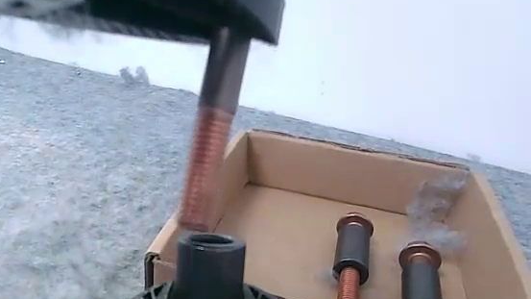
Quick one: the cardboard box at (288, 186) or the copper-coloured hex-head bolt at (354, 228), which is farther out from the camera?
cardboard box
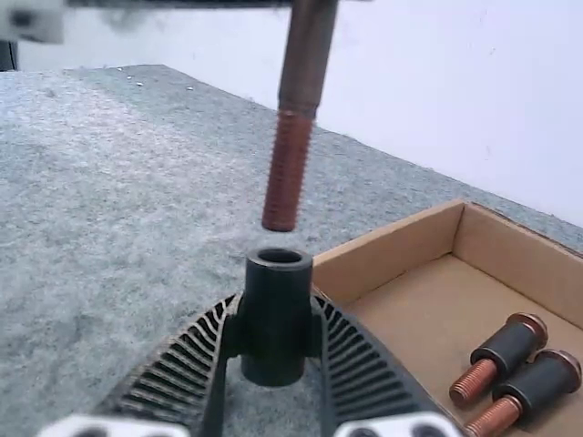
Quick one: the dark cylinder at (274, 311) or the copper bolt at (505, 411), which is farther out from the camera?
copper bolt
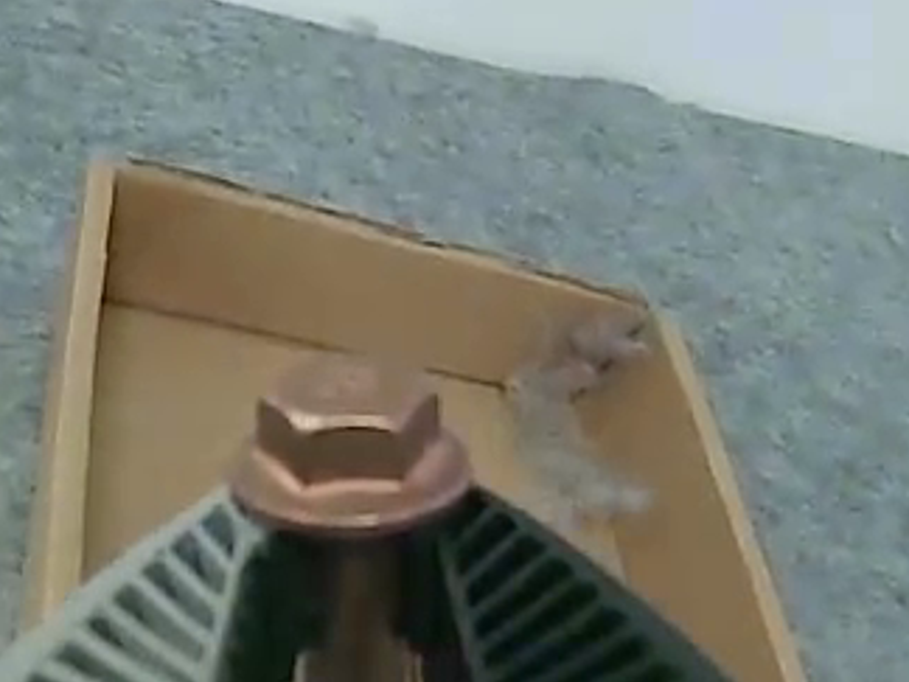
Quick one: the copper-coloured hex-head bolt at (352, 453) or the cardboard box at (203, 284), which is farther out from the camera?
cardboard box
